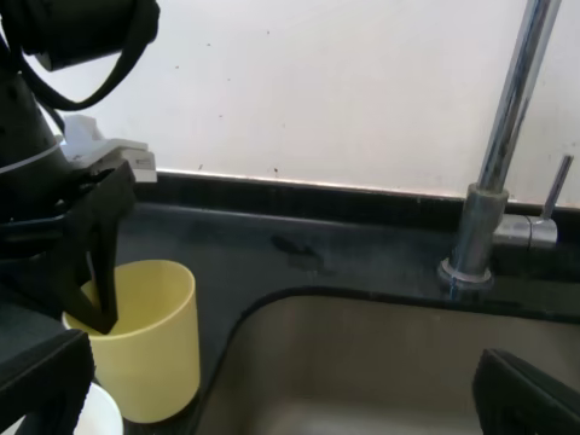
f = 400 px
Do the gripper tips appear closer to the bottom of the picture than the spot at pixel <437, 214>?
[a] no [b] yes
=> b
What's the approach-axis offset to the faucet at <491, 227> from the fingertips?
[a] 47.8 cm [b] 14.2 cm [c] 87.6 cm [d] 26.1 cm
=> d
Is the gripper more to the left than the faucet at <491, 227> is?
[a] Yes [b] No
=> a
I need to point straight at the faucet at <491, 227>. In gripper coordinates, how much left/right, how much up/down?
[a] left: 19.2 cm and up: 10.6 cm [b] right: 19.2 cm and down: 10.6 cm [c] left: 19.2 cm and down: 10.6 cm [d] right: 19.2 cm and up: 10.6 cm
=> b
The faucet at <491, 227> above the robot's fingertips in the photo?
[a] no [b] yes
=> b
